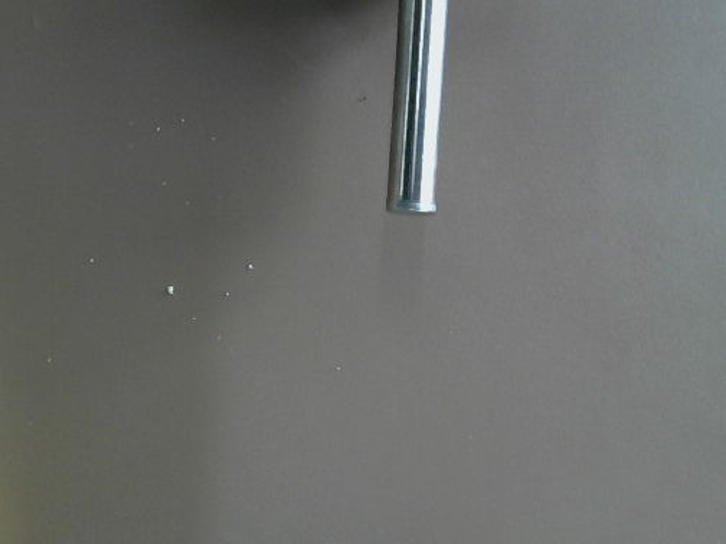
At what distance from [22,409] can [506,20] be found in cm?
27.6

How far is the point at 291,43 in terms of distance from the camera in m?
0.288

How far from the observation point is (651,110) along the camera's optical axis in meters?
0.294

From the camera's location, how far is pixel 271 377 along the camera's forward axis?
0.993 feet

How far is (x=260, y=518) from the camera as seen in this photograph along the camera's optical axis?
0.310 meters

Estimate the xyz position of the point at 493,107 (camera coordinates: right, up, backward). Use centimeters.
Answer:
(5.7, 7.2, -29.2)

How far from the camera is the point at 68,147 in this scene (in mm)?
290

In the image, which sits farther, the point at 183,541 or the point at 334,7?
the point at 183,541

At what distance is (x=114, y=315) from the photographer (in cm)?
29.8

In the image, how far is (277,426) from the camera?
30.5 cm

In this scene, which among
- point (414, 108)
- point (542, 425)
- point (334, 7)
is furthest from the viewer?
point (542, 425)

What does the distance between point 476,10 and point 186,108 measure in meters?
0.132

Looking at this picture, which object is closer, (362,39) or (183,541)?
(362,39)

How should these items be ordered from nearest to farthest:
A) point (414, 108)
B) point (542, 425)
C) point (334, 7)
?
1. point (414, 108)
2. point (334, 7)
3. point (542, 425)

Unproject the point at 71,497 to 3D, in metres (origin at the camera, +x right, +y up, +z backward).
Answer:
(-0.134, -0.104, -0.307)

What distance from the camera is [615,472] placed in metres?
0.311

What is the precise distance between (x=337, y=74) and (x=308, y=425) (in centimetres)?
15.8

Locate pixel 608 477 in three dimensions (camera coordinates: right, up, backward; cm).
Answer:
(11.6, -9.7, -31.1)

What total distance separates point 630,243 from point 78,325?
250mm

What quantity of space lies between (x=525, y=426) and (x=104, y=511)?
0.198 metres

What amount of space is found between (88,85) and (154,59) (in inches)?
1.20

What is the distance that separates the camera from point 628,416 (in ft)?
1.012

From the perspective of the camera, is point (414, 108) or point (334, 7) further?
point (334, 7)
